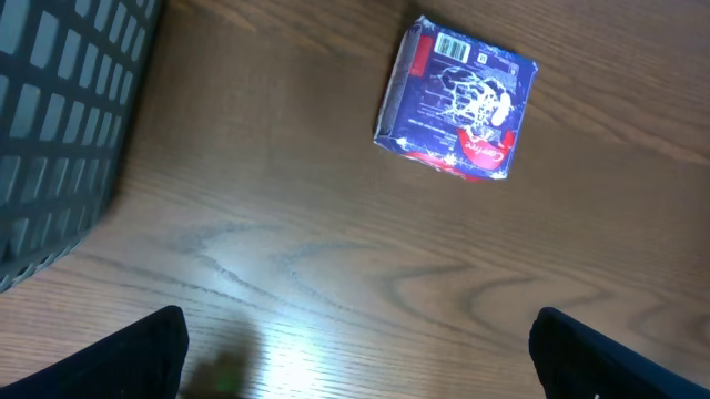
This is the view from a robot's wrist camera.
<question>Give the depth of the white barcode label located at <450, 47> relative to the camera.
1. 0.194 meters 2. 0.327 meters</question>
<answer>2</answer>
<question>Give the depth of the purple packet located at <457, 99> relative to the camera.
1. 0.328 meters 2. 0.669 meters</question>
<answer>1</answer>
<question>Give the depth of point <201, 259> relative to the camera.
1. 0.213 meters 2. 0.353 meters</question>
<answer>2</answer>
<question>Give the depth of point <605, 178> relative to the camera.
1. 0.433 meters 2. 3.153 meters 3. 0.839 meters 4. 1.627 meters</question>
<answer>1</answer>
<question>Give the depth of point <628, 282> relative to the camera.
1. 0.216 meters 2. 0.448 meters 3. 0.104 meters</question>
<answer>2</answer>
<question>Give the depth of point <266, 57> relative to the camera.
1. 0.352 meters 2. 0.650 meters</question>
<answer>1</answer>
